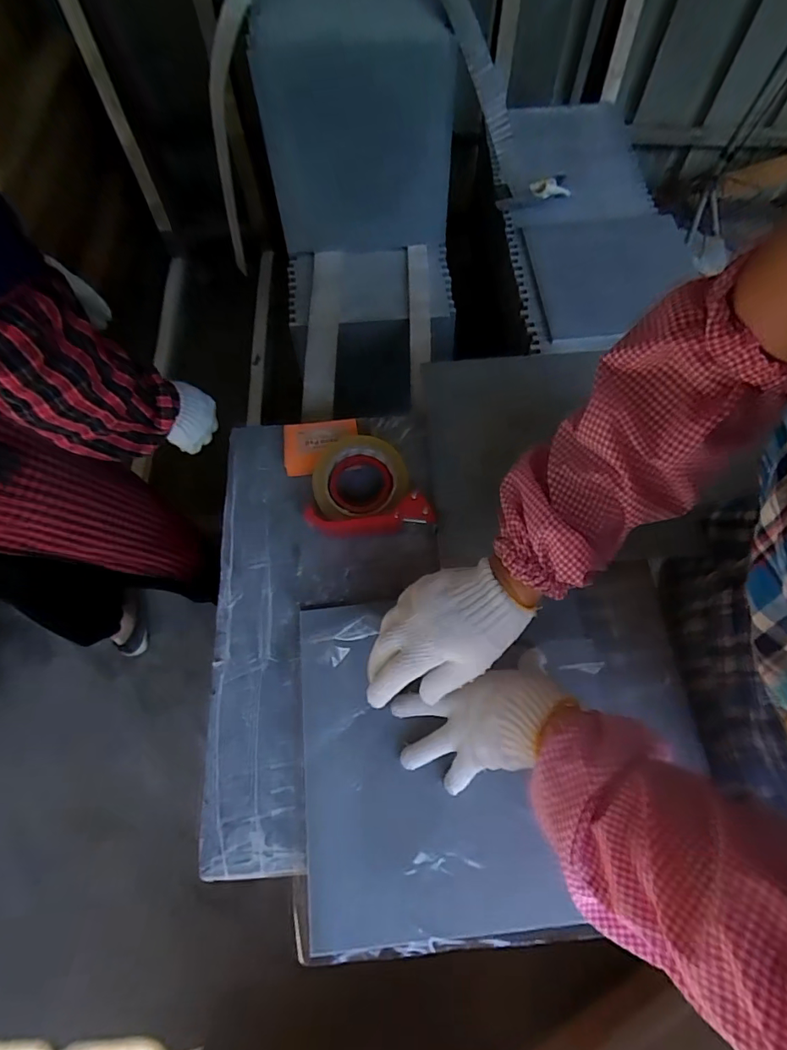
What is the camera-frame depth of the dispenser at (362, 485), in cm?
57.3
